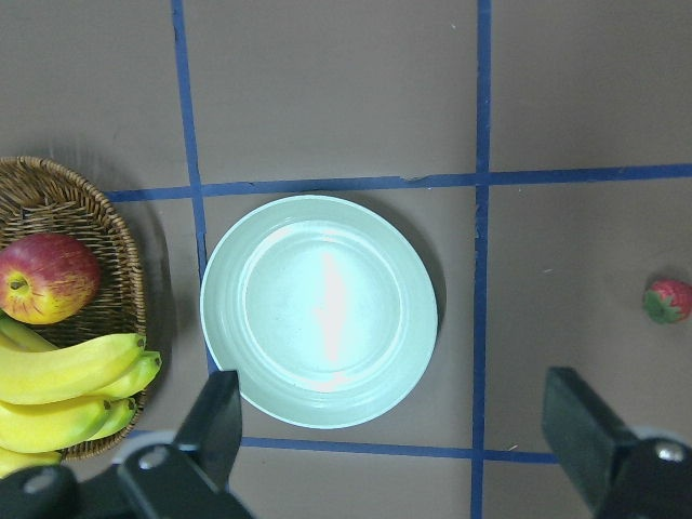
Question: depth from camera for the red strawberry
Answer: 36.3 cm.

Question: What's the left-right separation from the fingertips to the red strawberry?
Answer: Right: 21.0 cm.

